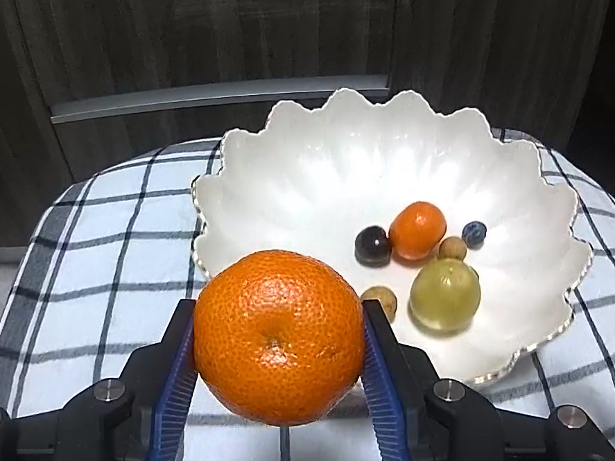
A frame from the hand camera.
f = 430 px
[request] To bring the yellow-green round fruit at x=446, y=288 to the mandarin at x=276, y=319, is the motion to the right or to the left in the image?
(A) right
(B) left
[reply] B
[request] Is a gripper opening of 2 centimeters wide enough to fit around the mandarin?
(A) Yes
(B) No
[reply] B
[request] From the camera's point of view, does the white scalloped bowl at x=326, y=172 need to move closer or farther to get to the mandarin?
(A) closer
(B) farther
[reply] A
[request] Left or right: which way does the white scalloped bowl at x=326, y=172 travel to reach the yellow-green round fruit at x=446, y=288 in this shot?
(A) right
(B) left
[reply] A
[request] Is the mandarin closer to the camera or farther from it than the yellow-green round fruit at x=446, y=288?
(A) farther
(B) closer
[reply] B
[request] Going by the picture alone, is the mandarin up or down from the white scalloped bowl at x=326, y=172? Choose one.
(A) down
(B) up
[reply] A
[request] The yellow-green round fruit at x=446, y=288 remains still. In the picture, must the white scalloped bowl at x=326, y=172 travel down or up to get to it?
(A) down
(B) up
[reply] A
